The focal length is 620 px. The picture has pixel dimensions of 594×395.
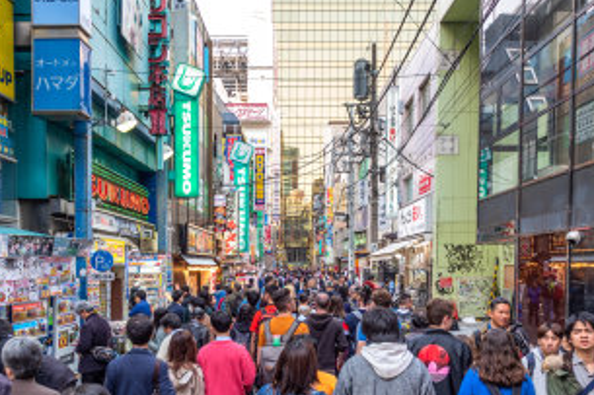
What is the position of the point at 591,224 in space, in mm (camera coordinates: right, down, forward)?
(5527, 495, 12504)

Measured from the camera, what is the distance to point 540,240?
16286 millimetres

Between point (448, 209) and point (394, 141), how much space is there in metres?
13.8

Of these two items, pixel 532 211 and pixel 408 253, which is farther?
pixel 408 253

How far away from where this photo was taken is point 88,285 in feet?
46.2

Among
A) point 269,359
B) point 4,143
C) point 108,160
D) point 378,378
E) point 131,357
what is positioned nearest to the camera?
point 378,378

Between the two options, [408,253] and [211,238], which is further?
[211,238]

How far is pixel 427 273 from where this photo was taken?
26387 mm

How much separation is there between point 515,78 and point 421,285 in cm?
1245

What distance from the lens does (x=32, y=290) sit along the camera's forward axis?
1056cm

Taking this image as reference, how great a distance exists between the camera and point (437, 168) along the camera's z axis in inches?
998

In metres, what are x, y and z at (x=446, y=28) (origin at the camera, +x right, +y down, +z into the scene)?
(6.26, -7.21, 26.81)

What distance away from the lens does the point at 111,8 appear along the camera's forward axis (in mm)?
17784

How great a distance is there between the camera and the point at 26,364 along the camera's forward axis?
4365 mm

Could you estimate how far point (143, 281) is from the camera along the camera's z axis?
770 inches

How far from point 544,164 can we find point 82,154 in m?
11.1

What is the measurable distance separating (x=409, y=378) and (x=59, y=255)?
9.48 m

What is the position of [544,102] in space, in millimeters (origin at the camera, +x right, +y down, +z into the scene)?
(5838, -2307, 15454)

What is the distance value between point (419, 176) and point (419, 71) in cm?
540

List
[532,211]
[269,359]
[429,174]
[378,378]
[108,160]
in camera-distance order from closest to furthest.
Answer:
[378,378], [269,359], [532,211], [108,160], [429,174]

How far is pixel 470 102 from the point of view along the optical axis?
26.2 metres

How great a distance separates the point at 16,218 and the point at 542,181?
12215mm

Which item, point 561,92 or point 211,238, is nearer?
point 561,92
